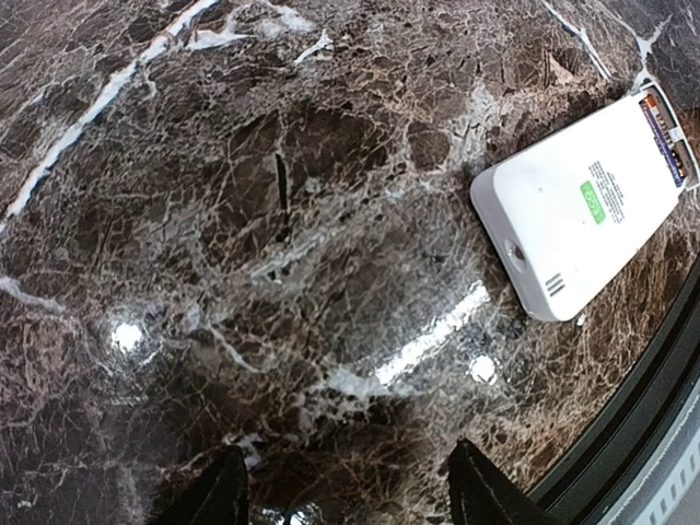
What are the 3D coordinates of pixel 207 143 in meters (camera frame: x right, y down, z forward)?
(-0.041, -0.036, 0.105)

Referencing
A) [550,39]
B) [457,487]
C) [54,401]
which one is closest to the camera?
[457,487]

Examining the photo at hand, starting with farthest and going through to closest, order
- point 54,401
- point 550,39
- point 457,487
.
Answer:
point 550,39
point 54,401
point 457,487

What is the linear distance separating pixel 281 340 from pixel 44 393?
8.3 cm

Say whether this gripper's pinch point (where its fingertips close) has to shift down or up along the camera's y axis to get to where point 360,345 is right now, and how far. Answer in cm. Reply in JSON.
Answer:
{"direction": "up", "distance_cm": 3.0}

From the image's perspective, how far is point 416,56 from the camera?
4.71 inches

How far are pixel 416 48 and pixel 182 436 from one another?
15.2 centimetres

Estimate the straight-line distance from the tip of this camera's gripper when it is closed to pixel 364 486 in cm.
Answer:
2.2

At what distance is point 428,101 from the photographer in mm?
119

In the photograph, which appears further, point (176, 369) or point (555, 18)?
point (555, 18)

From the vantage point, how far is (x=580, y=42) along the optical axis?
138 mm

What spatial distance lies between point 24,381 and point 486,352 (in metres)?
0.15

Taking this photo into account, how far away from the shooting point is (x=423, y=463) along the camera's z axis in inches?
4.30

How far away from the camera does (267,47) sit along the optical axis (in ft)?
0.36

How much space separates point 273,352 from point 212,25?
112 mm

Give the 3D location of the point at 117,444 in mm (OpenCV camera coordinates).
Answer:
(-70, 56, 94)

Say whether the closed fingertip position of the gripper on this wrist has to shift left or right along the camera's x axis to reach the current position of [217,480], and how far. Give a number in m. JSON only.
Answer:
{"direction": "left", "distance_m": 0.029}

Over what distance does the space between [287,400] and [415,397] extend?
3.9cm

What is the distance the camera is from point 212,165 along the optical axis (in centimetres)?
10.5

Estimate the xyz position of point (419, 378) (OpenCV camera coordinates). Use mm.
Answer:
(24, 36, 111)

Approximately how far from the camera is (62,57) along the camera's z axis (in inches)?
3.85

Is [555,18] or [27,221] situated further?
[555,18]

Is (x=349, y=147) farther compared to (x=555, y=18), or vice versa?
(x=555, y=18)

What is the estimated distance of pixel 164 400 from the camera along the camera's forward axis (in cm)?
9.8

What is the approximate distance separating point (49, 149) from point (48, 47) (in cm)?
4.7

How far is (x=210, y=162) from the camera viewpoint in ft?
0.34

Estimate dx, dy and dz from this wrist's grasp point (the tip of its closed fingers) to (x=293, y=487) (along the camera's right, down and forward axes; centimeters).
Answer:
(-1.7, 1.5, 1.0)
